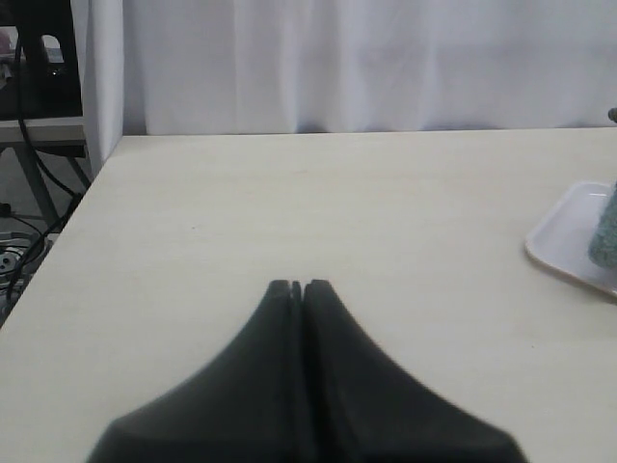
<question>In terms of depth, which comes first from the camera: the spot at pixel (47, 200) or the spot at pixel (242, 143)?</question>
<answer>spot at pixel (242, 143)</answer>
<question>Based on this photo, what's the distance between the spot at pixel (47, 200) and the spot at pixel (335, 32)? I need it in millimeters. No need to be exact. Leave out the unit.</question>
<answer>1152</answer>
<question>Depth reading at the spot at pixel (538, 104)? I need it in millimeters. No need to be exact. Leave out the unit.</question>
<answer>703</answer>
<question>what depth is the spot at pixel (376, 168) at
I need it in millimeters. No need to be exact. Leave out the unit.</question>
<answer>612</answer>
